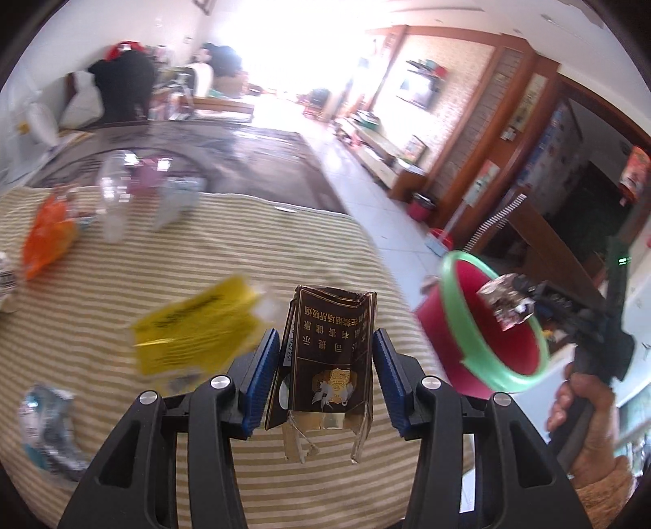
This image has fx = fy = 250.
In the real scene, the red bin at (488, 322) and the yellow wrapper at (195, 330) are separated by 48.9cm, point to point.
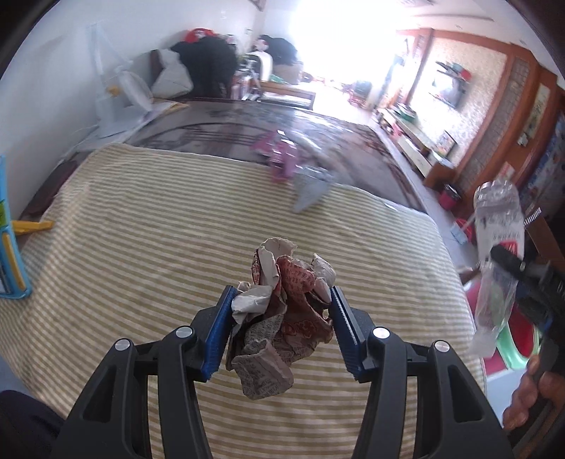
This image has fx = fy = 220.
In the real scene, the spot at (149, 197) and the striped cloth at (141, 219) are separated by 4.4cm, point to point.
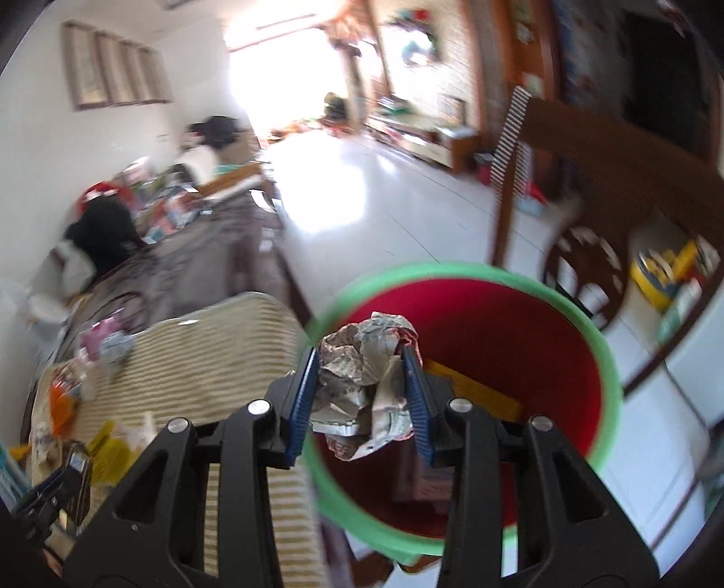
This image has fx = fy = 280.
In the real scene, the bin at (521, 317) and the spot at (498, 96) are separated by 223.5cm, point to point.
